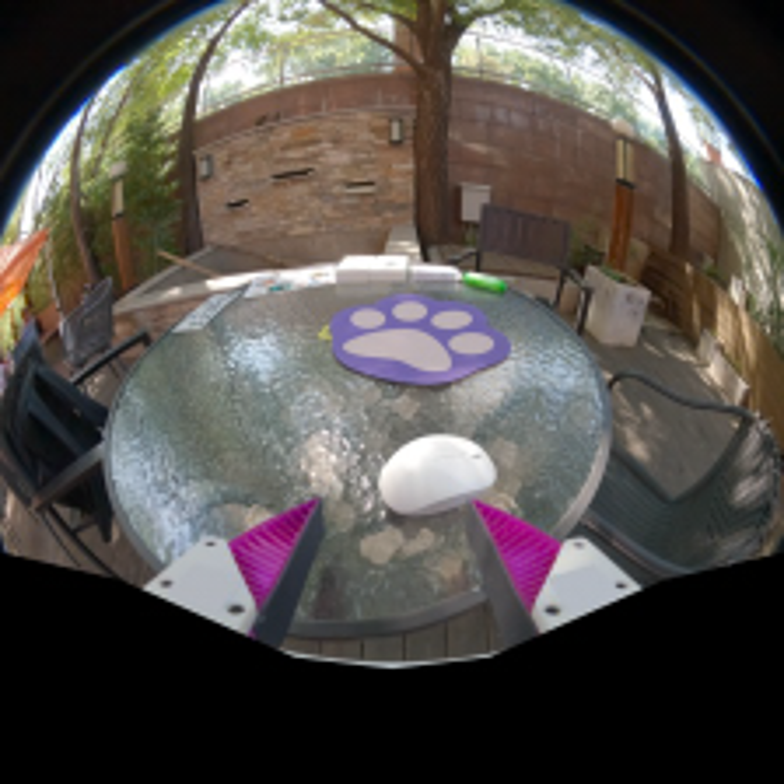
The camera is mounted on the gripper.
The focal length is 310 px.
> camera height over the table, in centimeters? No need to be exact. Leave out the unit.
22
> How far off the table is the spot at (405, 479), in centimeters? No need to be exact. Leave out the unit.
3
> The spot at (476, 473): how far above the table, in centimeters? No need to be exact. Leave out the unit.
2
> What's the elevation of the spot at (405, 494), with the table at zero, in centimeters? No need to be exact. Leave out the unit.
2
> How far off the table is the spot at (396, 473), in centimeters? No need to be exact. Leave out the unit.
3
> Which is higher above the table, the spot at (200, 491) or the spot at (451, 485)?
spot at (451, 485)
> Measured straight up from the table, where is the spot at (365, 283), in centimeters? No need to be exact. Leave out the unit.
0
